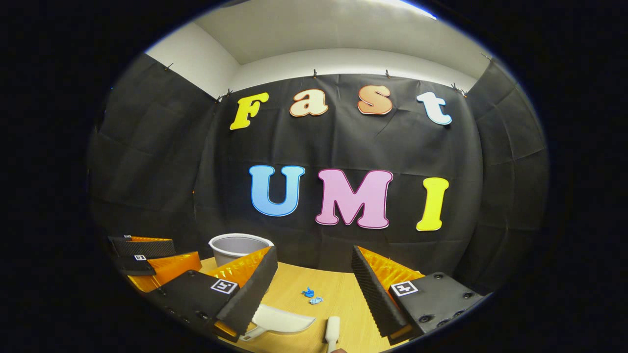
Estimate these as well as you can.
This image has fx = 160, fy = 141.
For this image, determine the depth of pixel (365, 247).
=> 70.3 centimeters
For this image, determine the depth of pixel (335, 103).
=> 83.4 centimeters
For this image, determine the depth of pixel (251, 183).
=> 92.2 centimeters
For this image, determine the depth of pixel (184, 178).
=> 82.2 centimeters
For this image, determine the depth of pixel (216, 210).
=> 95.1 centimeters
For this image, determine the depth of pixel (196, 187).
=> 90.9 centimeters
